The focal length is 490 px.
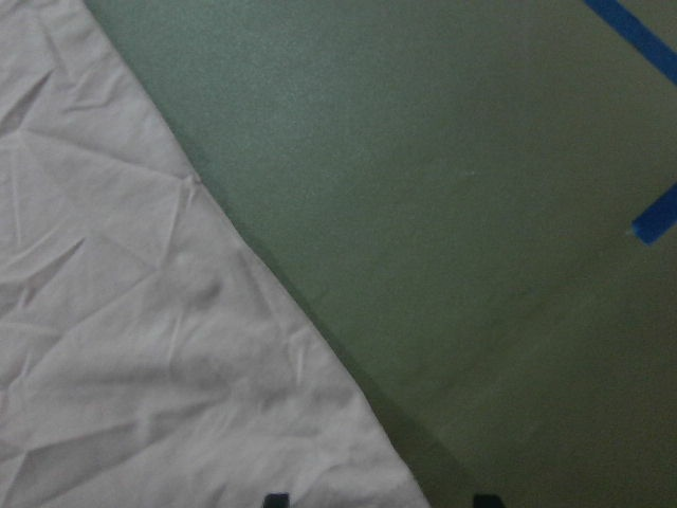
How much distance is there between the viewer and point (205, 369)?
7.11 inches

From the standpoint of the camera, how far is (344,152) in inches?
7.70

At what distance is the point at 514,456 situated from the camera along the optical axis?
0.167m

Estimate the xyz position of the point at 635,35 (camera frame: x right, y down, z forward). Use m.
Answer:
(0.120, -0.088, 0.198)

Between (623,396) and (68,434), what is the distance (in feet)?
0.650

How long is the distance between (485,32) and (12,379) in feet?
0.758

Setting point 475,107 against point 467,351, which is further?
point 475,107

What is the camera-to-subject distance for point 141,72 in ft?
0.686

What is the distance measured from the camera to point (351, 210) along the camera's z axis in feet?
0.624

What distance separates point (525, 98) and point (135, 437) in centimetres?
19.7

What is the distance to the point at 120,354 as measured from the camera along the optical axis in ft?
0.601

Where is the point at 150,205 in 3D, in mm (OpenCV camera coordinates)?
(-75, -19, 195)

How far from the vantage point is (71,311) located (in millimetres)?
188

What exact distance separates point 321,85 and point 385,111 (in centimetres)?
2.9

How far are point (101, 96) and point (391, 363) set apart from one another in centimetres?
16.3

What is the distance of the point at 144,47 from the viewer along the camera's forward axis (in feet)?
0.694

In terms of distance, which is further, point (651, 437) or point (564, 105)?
point (564, 105)

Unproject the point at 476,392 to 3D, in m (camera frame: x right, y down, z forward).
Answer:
(0.048, 0.049, 0.172)

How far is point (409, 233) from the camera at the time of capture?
18.7 centimetres

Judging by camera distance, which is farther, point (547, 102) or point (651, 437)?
point (547, 102)

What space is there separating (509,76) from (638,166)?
0.060 meters
